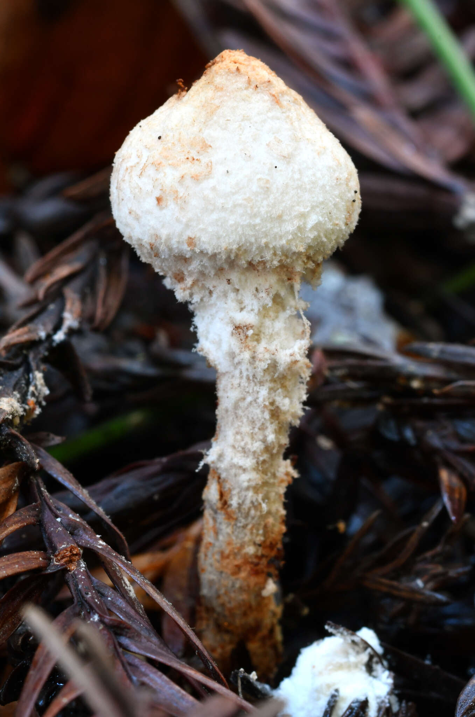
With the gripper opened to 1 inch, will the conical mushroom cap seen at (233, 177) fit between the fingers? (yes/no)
yes
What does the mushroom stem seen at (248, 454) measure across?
0.2 inches
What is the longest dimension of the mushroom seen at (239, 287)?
1.6 inches
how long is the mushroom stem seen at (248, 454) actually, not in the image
1.1 inches
